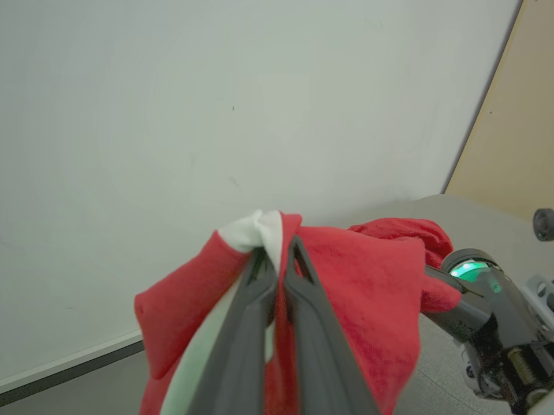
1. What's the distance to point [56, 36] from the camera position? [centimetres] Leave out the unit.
38.3
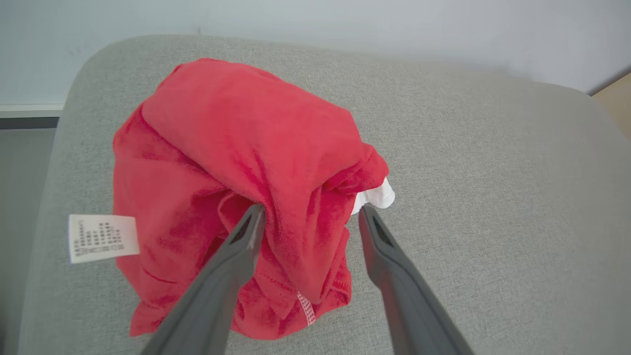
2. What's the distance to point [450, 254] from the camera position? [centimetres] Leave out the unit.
21.1
